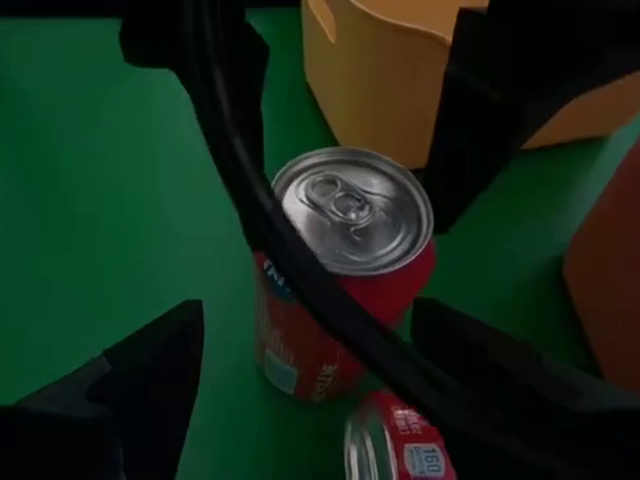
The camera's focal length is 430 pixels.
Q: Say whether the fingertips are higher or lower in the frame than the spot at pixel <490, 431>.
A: higher
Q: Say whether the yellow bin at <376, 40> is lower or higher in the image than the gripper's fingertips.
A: higher
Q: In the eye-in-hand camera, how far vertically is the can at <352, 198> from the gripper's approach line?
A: 18 millimeters up
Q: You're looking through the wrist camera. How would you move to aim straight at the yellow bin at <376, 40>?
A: 53 millimeters to the right / 76 millimeters up
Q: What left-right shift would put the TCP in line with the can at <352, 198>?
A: 22 millimeters to the right
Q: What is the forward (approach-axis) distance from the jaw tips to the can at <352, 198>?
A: 50 millimeters
